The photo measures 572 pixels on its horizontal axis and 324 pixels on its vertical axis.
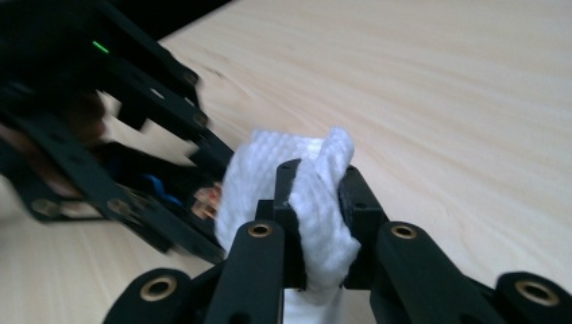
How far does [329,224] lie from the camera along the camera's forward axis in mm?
77

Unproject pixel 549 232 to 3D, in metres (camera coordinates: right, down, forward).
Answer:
(0.127, 0.034, 0.140)

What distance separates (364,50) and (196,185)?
0.222 meters

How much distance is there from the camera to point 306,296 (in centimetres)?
8.3

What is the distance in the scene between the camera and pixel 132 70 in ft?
0.430

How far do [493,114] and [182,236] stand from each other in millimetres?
208

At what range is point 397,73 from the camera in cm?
25.3

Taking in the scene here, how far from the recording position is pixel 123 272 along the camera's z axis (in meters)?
0.183

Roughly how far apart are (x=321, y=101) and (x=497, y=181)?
139mm

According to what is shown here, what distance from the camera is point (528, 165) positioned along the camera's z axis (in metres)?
0.166

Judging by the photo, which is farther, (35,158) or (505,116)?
(505,116)

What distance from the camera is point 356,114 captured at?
230 millimetres

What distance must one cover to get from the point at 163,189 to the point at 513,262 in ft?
0.567

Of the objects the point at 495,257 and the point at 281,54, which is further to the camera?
the point at 281,54

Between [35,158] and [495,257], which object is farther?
[495,257]

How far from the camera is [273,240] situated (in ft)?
0.214

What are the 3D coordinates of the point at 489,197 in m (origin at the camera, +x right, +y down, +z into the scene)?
(0.111, 0.020, 0.158)

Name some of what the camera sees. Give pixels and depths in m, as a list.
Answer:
- white wipe (304, 196): 0.079 m
